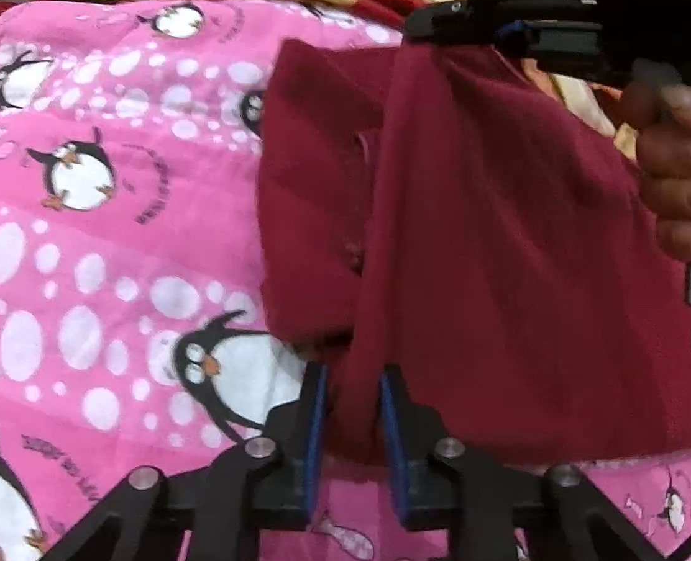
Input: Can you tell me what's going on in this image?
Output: A dark gripper is positioned at a piece of maroon cloth on a pink penguin-patterned sheet, while a hand holds a black device at the upper right.
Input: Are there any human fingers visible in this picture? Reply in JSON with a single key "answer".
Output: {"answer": "yes"}
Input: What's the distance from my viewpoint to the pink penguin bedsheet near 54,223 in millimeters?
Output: ~117 mm
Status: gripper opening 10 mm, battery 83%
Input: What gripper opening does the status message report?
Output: The status message reports a gripper opening of 10 mm.
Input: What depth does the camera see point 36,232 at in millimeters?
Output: ~111 mm
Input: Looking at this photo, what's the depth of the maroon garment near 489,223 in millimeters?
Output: ~138 mm
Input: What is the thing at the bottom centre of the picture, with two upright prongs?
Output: A black gripper with blue edges
